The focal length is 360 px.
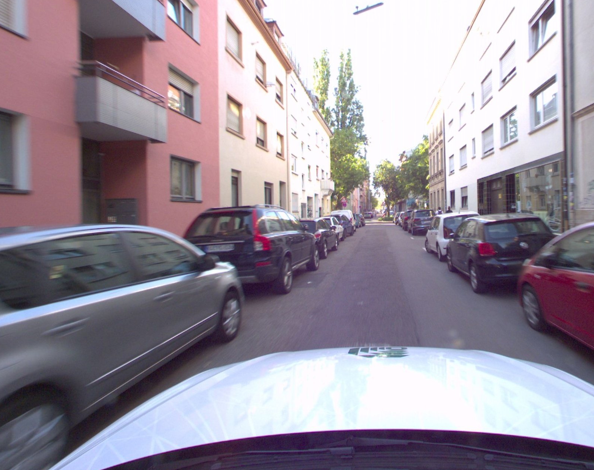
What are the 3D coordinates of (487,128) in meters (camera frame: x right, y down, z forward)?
(10.12, -5.59, 17.21)

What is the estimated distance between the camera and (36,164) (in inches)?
300

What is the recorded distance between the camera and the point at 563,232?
361 centimetres

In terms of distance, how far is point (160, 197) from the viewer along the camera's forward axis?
11.1m

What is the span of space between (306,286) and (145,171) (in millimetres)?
5725

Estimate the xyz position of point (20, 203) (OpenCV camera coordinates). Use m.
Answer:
(-4.61, -0.58, 7.37)

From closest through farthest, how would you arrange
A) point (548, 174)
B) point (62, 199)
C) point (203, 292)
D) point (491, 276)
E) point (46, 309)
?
point (46, 309) → point (203, 292) → point (491, 276) → point (62, 199) → point (548, 174)

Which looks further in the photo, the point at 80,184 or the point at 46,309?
the point at 80,184

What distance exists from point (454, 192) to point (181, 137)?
70.7 ft

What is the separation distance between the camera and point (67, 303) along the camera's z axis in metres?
2.69

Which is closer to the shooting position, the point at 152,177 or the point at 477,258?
the point at 477,258

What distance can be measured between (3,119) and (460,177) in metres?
23.1

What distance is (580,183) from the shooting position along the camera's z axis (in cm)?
865

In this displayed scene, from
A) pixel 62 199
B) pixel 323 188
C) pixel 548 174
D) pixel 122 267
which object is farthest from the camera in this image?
pixel 323 188

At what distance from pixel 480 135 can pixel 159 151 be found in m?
15.9

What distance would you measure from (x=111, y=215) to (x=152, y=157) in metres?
1.83

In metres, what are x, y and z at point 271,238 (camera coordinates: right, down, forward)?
(-0.39, 0.05, 6.84)

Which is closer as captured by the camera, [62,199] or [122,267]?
[122,267]

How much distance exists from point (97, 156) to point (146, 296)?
8.91 metres

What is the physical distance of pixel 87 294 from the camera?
2.88 m

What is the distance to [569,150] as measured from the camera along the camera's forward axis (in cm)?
916

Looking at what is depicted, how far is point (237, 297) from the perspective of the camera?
500 cm

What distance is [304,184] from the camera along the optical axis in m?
30.4
